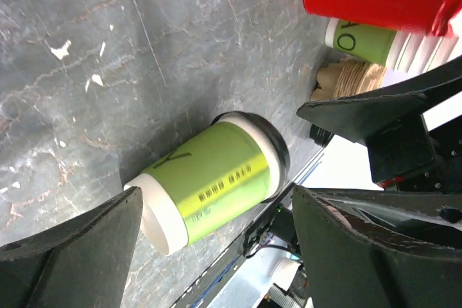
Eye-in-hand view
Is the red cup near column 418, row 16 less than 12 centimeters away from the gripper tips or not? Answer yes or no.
No.

